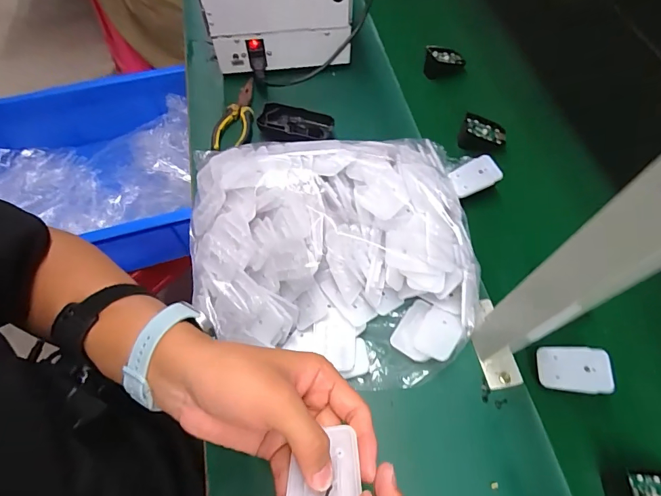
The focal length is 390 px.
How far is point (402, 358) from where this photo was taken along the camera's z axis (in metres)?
0.44

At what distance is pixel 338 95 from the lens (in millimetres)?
697

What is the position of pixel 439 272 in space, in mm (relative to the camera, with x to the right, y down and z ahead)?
(121, 27, 435)

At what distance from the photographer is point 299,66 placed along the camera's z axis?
65.9 cm

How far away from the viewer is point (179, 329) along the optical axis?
0.927 ft

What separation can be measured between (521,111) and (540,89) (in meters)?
0.13

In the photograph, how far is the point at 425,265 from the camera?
43.3 centimetres

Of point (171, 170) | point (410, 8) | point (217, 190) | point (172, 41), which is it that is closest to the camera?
point (217, 190)

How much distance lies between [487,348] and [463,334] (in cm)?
2.8

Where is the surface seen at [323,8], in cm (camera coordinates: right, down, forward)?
(-1.0, -35.4, 58.4)

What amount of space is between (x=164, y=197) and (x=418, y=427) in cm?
60.0

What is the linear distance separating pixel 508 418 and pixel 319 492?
27.1 cm

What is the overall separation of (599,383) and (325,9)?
59.9 centimetres

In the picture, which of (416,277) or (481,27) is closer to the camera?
(416,277)

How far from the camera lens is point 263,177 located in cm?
47.1

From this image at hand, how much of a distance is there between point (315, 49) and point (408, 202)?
34.5 cm

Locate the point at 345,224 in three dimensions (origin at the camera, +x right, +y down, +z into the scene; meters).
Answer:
(0.018, -0.026, 0.440)

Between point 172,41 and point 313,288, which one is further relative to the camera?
point 172,41

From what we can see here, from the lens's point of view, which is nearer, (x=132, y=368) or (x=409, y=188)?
(x=132, y=368)

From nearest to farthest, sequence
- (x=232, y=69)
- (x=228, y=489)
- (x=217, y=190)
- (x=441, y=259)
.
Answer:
(x=228, y=489), (x=441, y=259), (x=217, y=190), (x=232, y=69)

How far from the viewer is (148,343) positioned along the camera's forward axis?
0.913ft

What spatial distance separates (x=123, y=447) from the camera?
0.34 metres

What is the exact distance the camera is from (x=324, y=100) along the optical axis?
0.70 metres
